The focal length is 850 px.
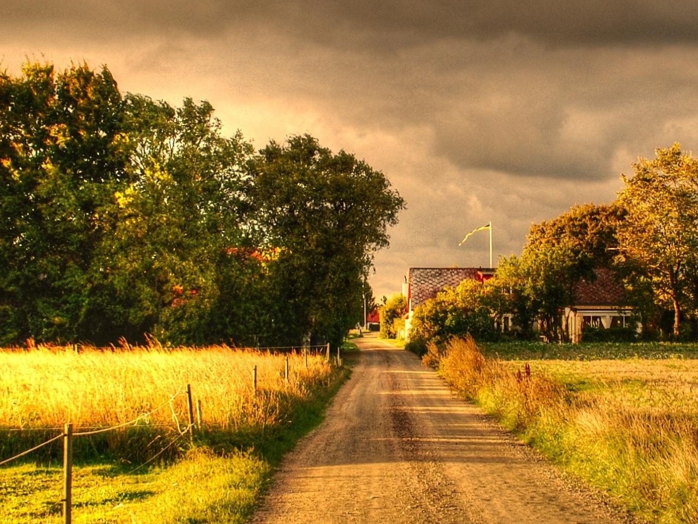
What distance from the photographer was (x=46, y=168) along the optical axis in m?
38.5

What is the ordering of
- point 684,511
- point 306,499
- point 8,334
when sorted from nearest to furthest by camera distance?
point 684,511 < point 306,499 < point 8,334

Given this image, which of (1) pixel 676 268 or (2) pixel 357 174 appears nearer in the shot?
(2) pixel 357 174

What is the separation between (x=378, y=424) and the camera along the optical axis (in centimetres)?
1976

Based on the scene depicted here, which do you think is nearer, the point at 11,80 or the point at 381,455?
the point at 381,455

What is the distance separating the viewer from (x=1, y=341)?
38.7m

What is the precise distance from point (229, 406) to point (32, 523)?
6652mm

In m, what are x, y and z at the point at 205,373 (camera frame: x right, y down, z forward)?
(-3.25, 2.67, 20.73)

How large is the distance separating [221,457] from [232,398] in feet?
10.4

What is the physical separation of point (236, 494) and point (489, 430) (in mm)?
8205

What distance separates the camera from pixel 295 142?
41854 mm

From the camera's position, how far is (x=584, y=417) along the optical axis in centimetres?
1495

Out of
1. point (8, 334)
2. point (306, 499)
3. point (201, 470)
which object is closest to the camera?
point (306, 499)

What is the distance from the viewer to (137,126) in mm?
37627

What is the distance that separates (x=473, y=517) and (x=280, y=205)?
32.0m

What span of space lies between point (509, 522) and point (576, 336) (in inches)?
2162

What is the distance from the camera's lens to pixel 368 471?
1345 cm

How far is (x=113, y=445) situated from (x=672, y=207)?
49.0m

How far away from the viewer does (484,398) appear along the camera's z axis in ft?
76.1

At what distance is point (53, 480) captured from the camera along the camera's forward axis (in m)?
13.6

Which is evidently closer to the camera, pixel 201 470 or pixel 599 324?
pixel 201 470

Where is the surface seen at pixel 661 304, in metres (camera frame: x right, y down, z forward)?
(22.91, 3.15, 59.31)

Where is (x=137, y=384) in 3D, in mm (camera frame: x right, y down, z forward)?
(-4235, 2581, 18367)
